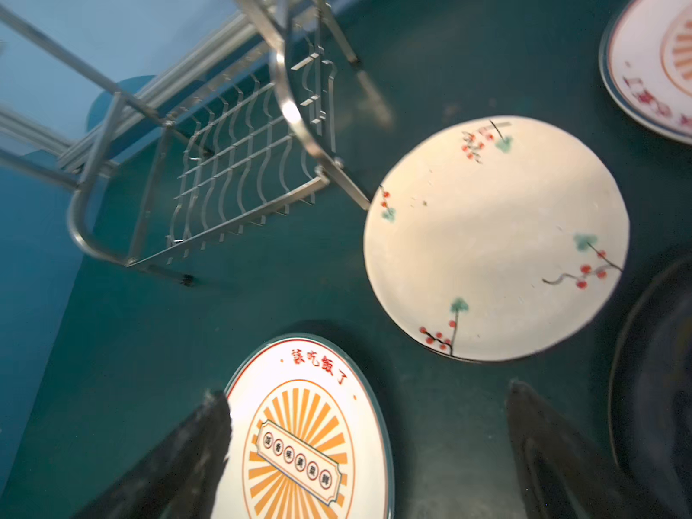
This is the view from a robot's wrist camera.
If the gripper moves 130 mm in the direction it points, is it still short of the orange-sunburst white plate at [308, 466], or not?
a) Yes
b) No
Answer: b
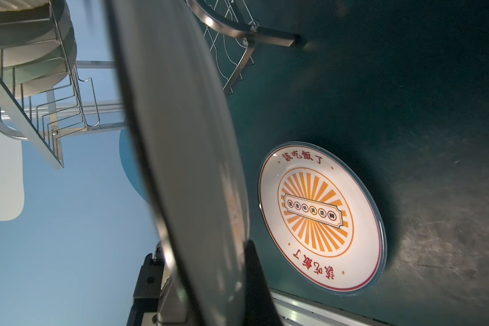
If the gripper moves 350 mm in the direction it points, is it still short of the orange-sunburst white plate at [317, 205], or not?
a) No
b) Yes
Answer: a
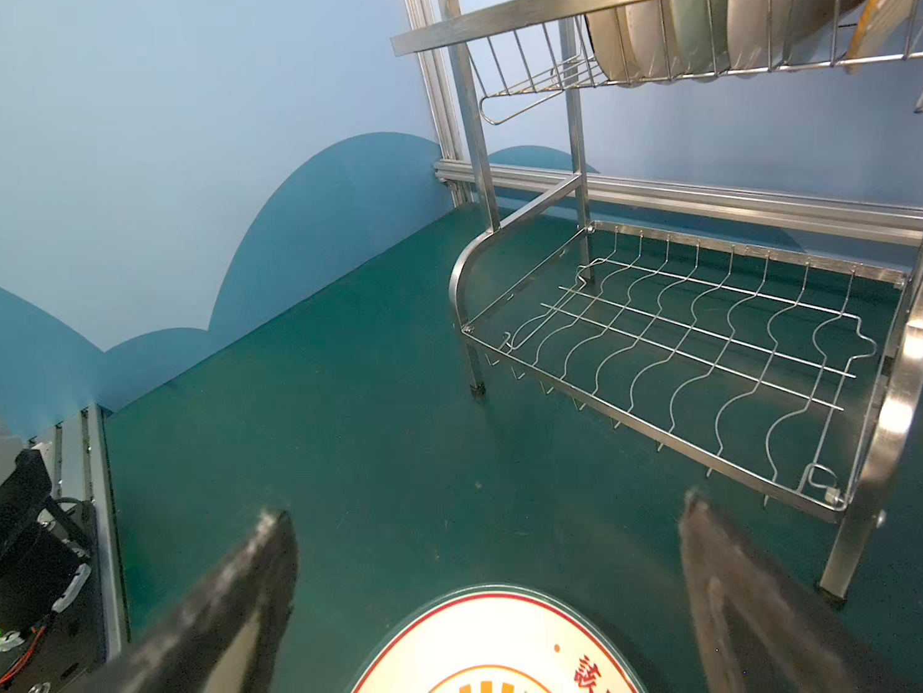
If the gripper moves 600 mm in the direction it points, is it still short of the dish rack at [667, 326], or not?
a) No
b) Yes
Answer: a
